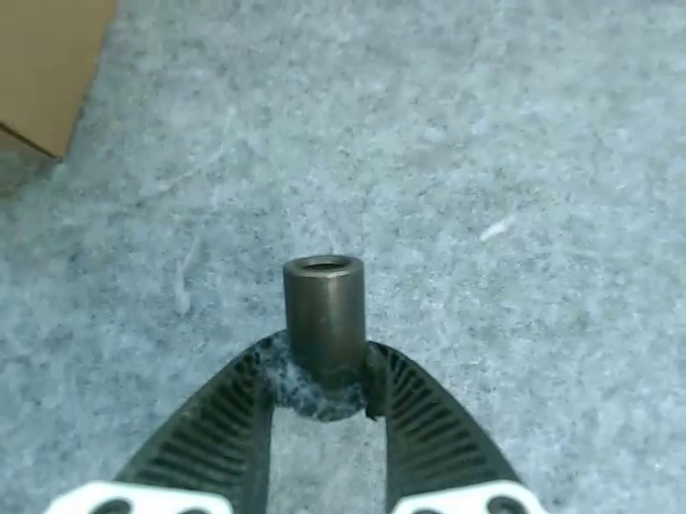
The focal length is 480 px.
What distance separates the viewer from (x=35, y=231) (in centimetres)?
16.0

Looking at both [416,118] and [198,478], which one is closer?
[198,478]

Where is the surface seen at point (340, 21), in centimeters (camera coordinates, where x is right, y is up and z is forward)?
(-0.6, 8.4, 17.2)

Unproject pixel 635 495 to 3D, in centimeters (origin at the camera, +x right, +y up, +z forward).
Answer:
(8.5, -7.2, 14.7)

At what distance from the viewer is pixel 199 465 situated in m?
0.082

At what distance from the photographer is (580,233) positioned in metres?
0.160

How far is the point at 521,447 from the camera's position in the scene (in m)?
0.149

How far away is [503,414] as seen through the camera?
151 mm

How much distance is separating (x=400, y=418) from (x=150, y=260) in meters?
0.103

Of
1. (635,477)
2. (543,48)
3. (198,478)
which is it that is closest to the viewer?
(198,478)

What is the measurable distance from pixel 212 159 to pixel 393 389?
0.104 meters

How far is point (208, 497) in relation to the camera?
0.246ft

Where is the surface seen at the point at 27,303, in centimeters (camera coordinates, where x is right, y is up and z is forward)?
(-10.6, -1.5, 15.6)

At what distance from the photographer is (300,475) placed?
0.147 meters

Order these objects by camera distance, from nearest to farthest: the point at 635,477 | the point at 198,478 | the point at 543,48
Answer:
the point at 198,478 < the point at 635,477 < the point at 543,48

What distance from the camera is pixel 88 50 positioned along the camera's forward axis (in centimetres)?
16.2

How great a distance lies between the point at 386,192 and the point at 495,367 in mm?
67

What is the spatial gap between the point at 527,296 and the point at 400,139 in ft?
0.220

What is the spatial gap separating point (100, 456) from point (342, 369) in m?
0.095

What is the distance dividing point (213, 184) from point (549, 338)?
12.1 cm

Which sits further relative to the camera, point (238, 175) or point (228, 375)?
point (238, 175)

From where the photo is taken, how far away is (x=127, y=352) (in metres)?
0.153

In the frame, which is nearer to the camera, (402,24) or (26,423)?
(26,423)
